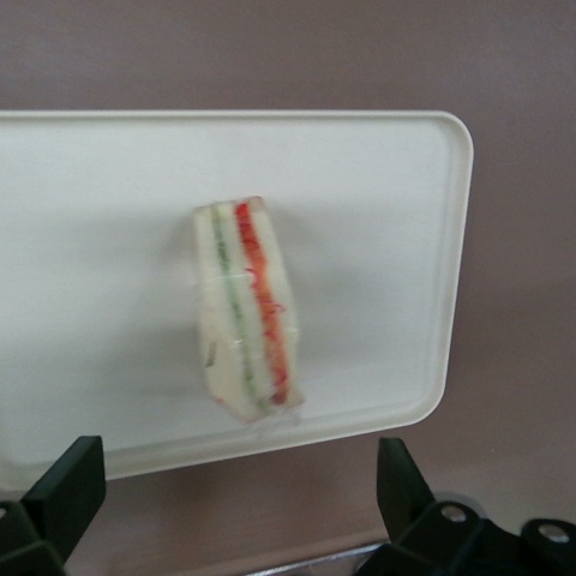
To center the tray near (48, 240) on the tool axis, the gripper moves 13.8 centimetres left and 6.3 centimetres up.
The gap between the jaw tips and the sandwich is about 13.6 centimetres.
